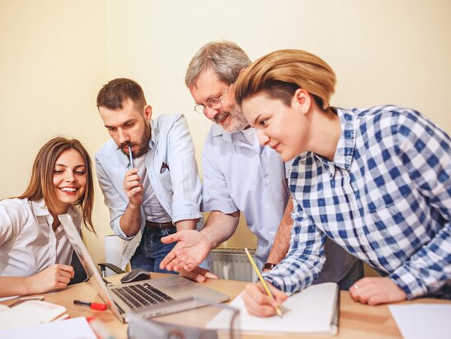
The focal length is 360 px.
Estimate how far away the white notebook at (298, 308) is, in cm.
77.5
